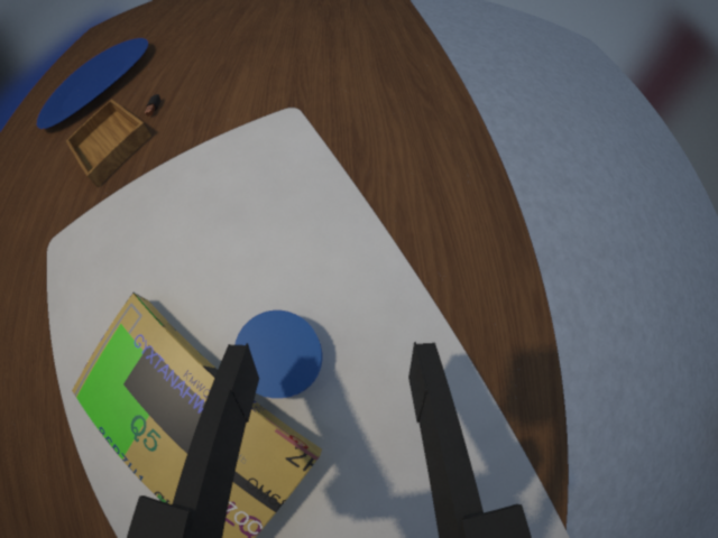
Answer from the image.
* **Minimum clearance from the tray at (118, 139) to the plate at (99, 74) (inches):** 2.2 inches
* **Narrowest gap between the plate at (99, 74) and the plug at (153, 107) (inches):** 4.5 inches
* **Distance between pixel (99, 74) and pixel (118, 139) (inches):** 10.7 inches
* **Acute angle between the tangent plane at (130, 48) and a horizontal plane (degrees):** 16°
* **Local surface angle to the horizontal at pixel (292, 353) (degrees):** 0°
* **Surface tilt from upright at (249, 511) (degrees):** 90°
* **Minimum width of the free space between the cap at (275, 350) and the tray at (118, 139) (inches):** 9.0 inches
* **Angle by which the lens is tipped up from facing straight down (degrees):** 22°
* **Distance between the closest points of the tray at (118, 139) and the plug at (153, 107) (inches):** 0.6 inches
